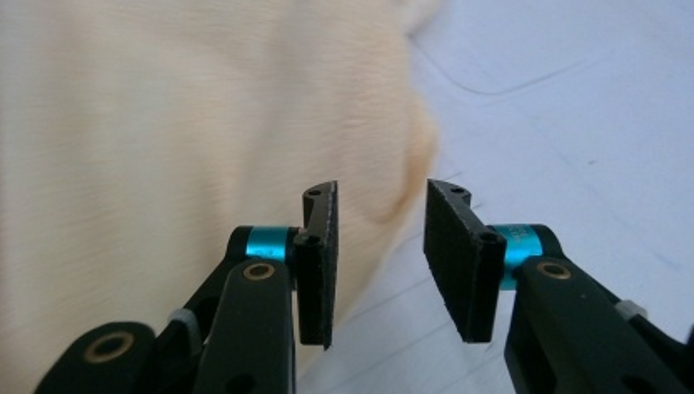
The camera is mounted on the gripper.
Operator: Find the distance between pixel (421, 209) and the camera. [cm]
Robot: approx. 18cm
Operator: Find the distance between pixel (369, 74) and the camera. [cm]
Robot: approx. 21cm
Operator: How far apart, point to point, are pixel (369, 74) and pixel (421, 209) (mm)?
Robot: approx. 89mm
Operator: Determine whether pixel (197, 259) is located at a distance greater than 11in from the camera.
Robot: nope
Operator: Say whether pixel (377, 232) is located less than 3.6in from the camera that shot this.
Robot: nope
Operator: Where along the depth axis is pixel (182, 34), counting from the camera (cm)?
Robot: approx. 22cm
